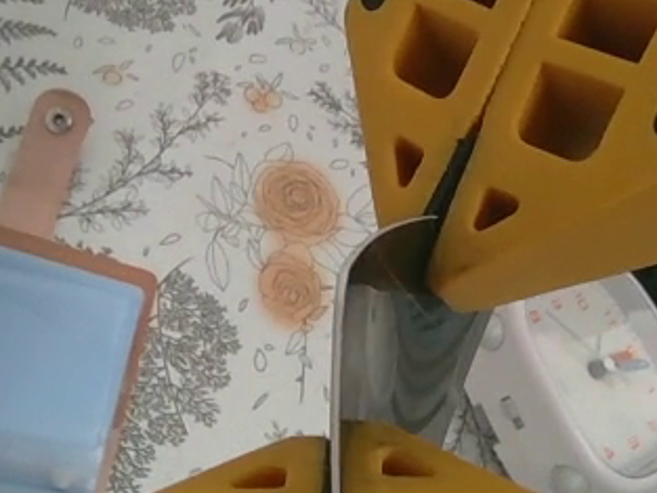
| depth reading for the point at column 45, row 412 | 261 mm |
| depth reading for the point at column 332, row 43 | 402 mm |
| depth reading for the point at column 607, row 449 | 317 mm |
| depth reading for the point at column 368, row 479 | 81 mm |
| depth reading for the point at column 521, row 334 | 306 mm |
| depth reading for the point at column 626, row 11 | 97 mm |
